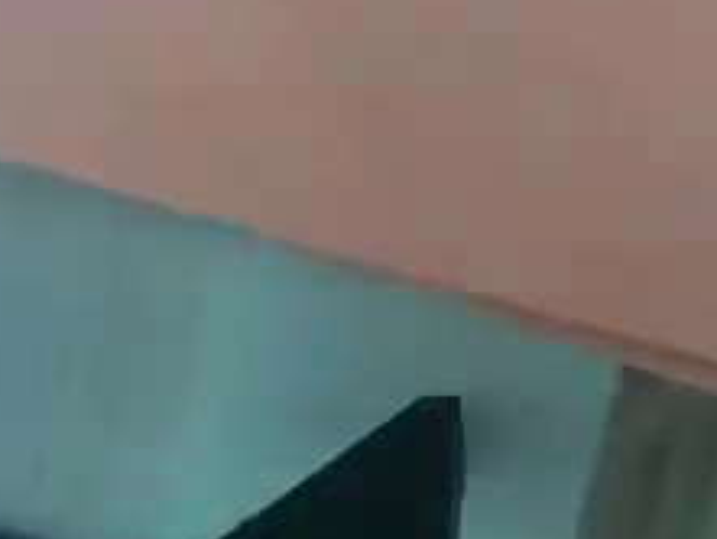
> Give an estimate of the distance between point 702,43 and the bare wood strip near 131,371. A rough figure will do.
~0.07m
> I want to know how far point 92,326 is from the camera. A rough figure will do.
~0.11m
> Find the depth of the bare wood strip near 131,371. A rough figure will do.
~0.11m
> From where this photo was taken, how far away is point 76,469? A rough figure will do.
~0.12m
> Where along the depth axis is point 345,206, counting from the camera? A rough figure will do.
~0.10m
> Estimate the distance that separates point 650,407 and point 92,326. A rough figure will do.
~0.06m
